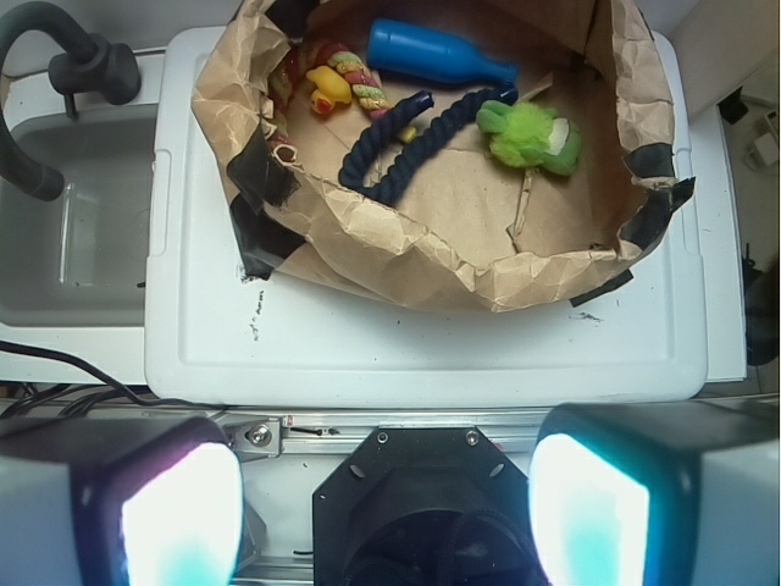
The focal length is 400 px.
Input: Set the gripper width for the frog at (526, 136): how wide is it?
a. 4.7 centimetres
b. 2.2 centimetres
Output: a
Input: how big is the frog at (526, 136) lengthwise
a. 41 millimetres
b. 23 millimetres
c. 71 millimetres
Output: c
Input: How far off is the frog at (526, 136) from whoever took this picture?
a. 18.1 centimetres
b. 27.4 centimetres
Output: b
